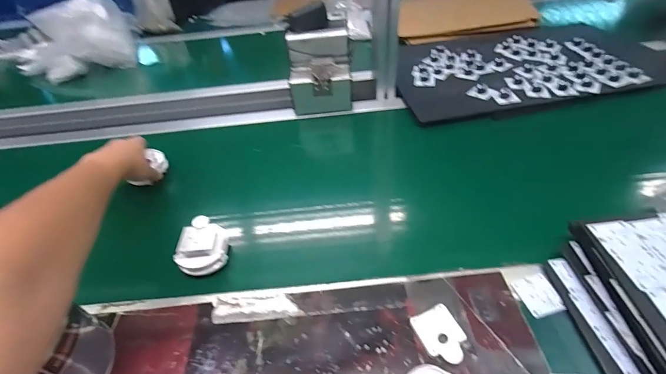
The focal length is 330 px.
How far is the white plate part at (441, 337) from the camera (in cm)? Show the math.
Endpoints: (426, 310), (459, 364)
True span: about 6.8 cm
Span in pixels = sqrt((459 - 426)^2 + (364 - 310)^2) = 63 px
Depth = focal length * true span / span in pixels = 330 * 6.8 / 63 = 35.6 cm
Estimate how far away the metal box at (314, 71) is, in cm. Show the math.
Endpoints: (318, 30), (318, 113)
True span: about 17.5 cm
Span in pixels = 113 - 30 = 83 px
Depth = focal length * true span / span in pixels = 330 * 17.5 / 83 = 69.6 cm
